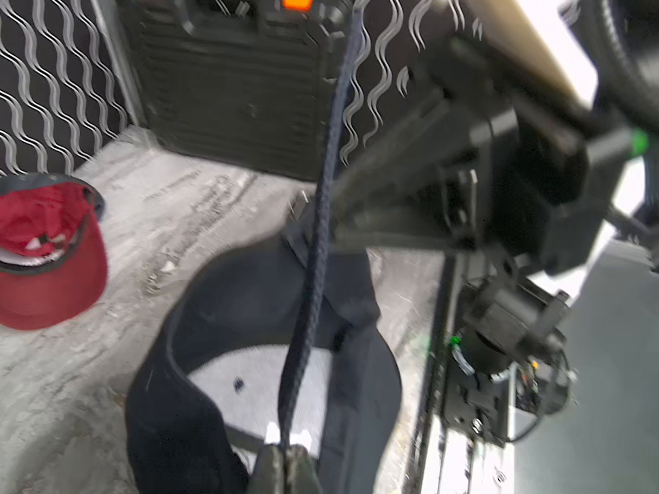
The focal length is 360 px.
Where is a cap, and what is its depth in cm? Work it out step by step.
Pixel: (36, 223)
Opposite edges: (14, 191), (47, 326)
Size in the image = sqrt((47 - 14)**2 + (326 - 191)**2) = 139 px
Actual size ~ 21.0 cm
Distance = focal length * actual size / size in the image = 360 * 21.0 / 139 = 54.4 cm
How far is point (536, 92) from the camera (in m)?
0.146
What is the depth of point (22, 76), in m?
0.608
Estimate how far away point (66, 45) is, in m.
0.664
